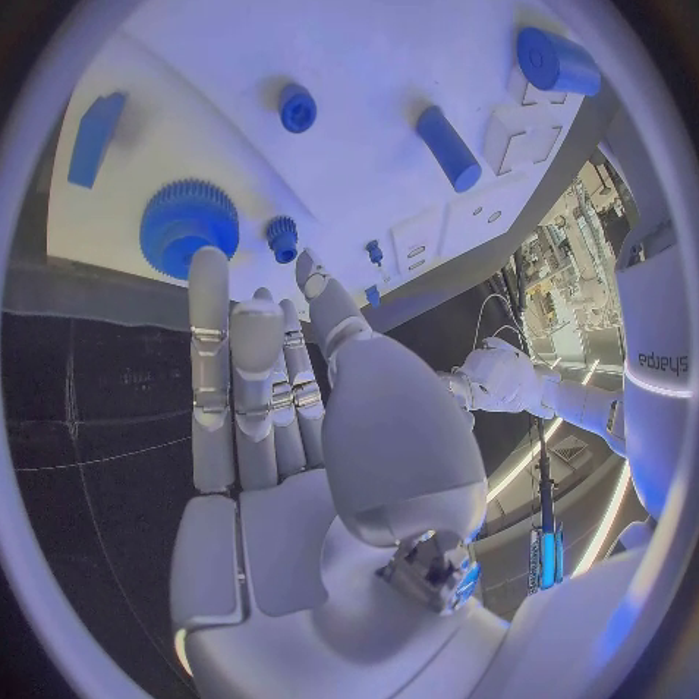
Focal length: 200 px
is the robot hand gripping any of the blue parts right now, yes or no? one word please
no
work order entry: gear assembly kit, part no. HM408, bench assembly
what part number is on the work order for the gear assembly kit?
the part number is HM408.
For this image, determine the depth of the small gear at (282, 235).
Roughly 11.9 cm
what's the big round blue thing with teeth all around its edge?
it's a large blue gear.
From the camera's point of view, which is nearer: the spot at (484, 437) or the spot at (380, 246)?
The spot at (380, 246)
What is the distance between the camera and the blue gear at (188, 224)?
Roughly 7.2 cm
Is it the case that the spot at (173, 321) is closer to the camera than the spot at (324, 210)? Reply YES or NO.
NO
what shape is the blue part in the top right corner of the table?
it's a thick cylinder.
